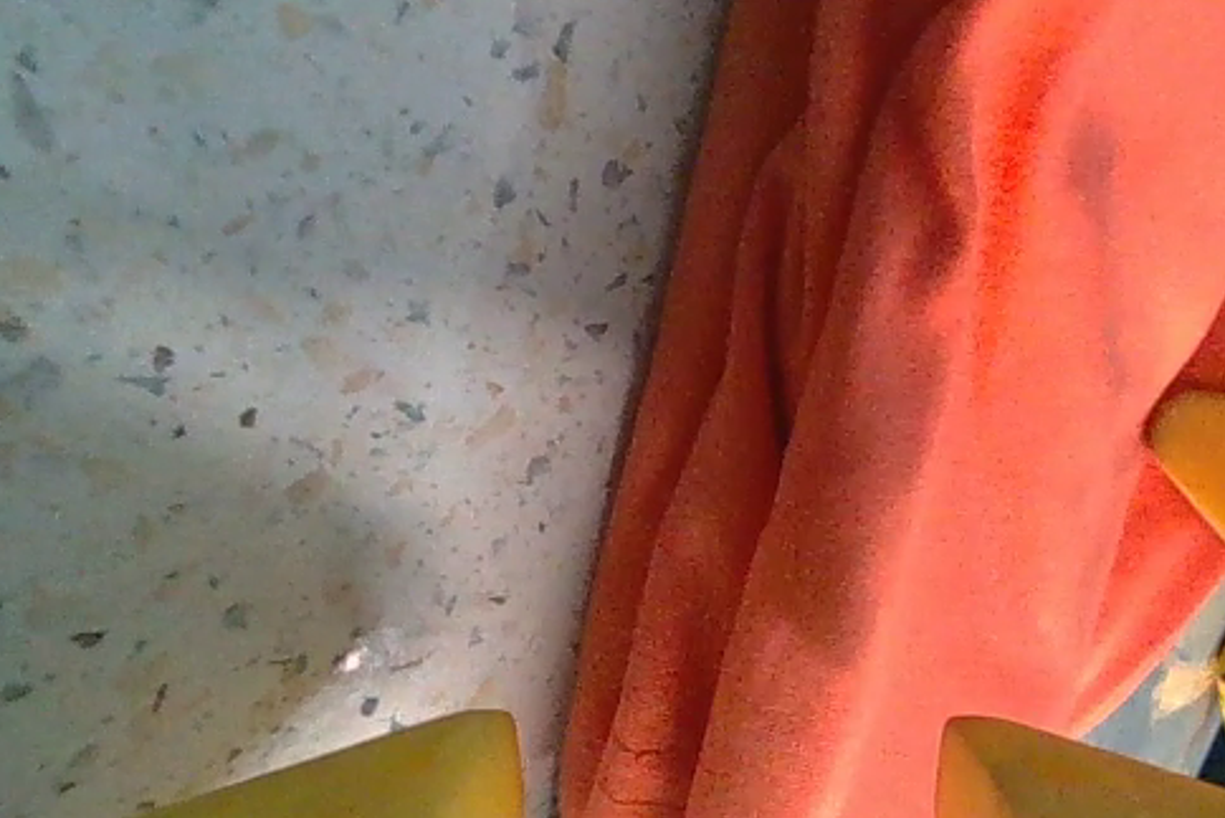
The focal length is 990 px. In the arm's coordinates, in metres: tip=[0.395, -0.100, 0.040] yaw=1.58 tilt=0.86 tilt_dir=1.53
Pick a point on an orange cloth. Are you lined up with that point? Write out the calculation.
Orange cloth: pixel (1104, 89)
Where the gripper would land if lowered vertically: (530, 628)
Gap right in the image ~ 0.070 m
Gap up in the image ~ 0.051 m
Image right, in the arm's axes = (cos(yaw), sin(yaw)) = (cos(1.58), sin(1.58)) = (-0.009, 1.000)
Image up, in the arm's axes = (-sin(yaw), cos(yaw)) = (-1.000, -0.009)
Move = gap right * image right + gap up * image up = 0.070 * (-0.009, 1.000) + 0.051 * (-1.000, -0.009) = (-0.052, 0.070) m
Goal = tip + move = (0.395, -0.100) + (-0.052, 0.070) = (0.343, -0.030) m
Length of the move = sqrt((-0.052)**2 + 0.070**2) = 0.087 m
Lined up (within 0.02 m)? 0.087 >= 0.02, so no
